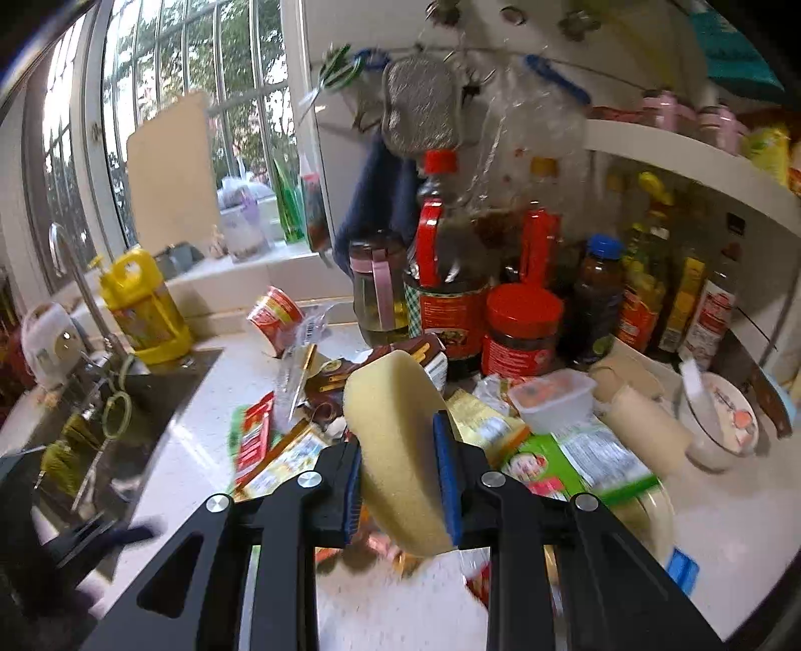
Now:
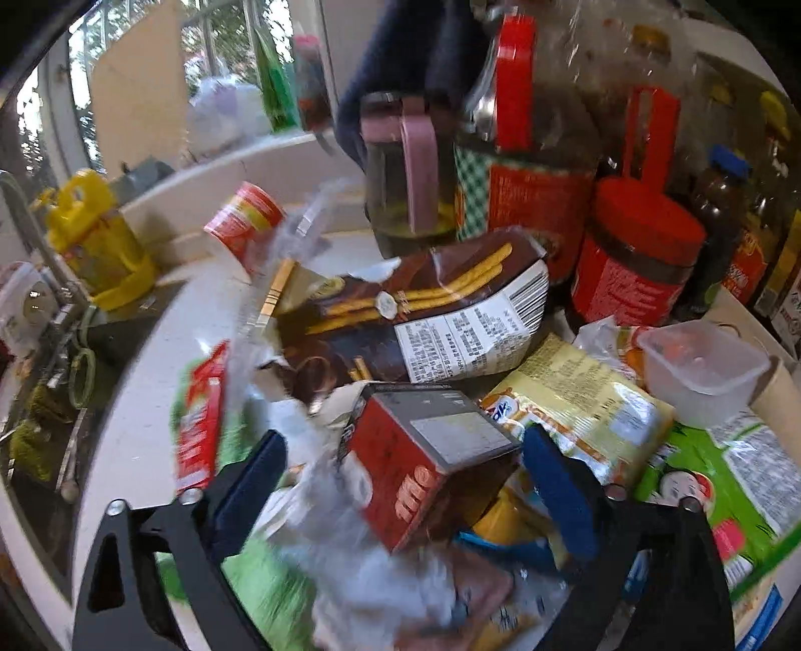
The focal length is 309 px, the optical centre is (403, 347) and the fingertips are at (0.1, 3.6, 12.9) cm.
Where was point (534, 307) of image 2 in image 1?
[440, 377]
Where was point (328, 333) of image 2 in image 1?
[332, 391]
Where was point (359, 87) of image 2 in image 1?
[348, 229]
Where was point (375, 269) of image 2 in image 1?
[358, 355]
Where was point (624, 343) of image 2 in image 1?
[506, 389]
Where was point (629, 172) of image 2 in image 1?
[523, 274]
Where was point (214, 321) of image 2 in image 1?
[251, 381]
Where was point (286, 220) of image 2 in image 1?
[303, 320]
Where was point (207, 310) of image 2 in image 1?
[244, 373]
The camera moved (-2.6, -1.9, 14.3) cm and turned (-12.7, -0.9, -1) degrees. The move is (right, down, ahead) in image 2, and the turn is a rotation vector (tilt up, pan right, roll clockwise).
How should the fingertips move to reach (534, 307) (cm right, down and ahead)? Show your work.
Same point in image 1: (440, 377)
Lens distortion: too large to triangulate
Estimated depth ~ 14.0 cm
Right of the camera ~ 6.4 cm
Down from the camera ~ -2.0 cm
Offset = (right, down, depth) - fingertips = (6.4, -2.0, 14.0) - (0.1, 3.6, 12.9) = (6.3, -5.6, 1.1) cm
If I closed now, would that point be between the fingertips? no
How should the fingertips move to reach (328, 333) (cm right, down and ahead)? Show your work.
Same point in image 1: (332, 391)
Lens distortion: too large to triangulate
Estimated depth ~ 16.1 cm
Right of the camera = (x - centre x) * depth / focal length = (328 - 403) * 16.1 / 309 = -3.9 cm
Down from the camera = (y - centre y) * depth / focal length = (333 - 347) * 16.1 / 309 = -0.7 cm
Offset = (right, down, depth) - fingertips = (-3.9, -0.7, 16.1) - (0.1, 3.6, 12.9) = (-4.0, -4.3, 3.2) cm
If I closed now, would that point be between the fingertips? no
